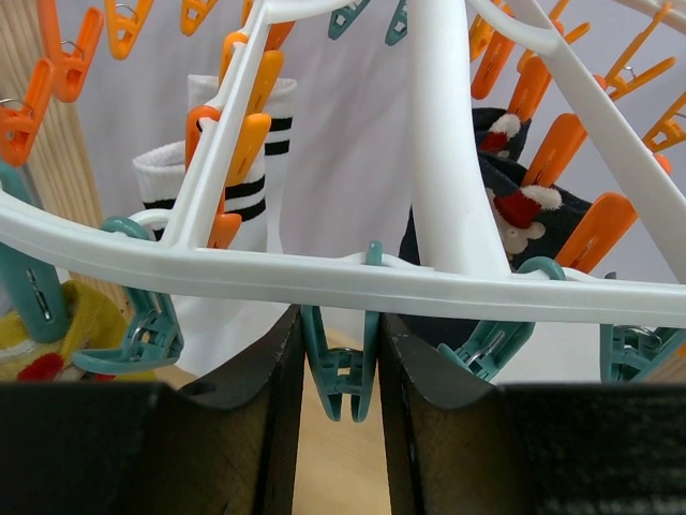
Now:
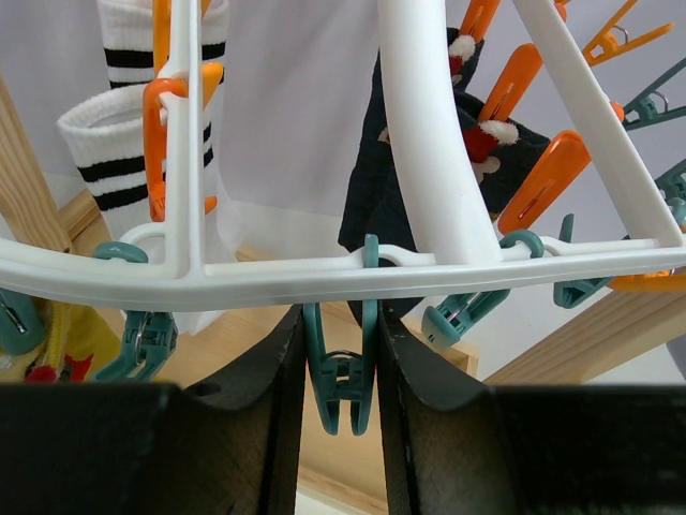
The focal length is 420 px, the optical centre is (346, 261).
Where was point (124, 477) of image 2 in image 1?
on the gripper
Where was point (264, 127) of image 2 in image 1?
[308, 194]
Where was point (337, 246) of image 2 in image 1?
hidden
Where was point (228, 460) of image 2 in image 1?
on the gripper
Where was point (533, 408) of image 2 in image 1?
on the gripper
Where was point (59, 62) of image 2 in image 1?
[133, 137]
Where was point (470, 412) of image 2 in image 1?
on the gripper
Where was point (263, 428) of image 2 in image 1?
on the gripper
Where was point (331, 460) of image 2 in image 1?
out of view
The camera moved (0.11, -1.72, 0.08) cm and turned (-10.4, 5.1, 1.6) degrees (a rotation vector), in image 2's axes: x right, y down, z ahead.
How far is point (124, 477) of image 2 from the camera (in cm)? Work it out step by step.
Same point in image 1: it moves with the camera, so can't triangulate
Depth ~ 3.1 cm
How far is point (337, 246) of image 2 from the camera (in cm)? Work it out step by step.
Same point in image 1: hidden, so can't triangulate
Depth ~ 66.2 cm
